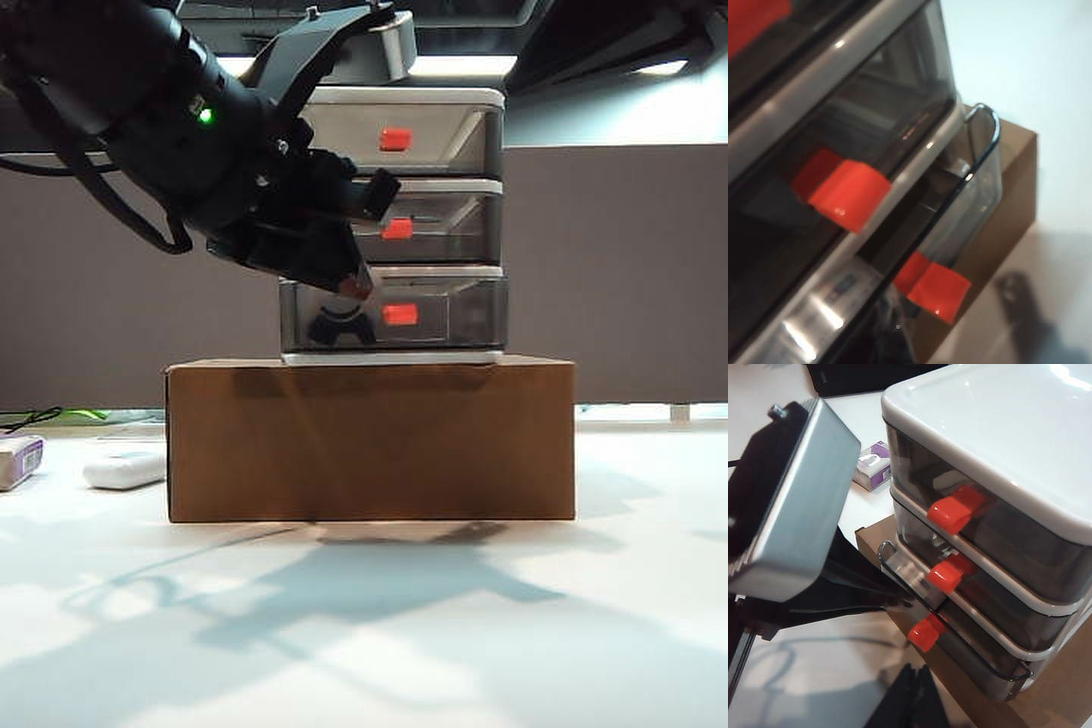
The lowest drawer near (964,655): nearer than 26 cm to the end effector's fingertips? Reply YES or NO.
YES
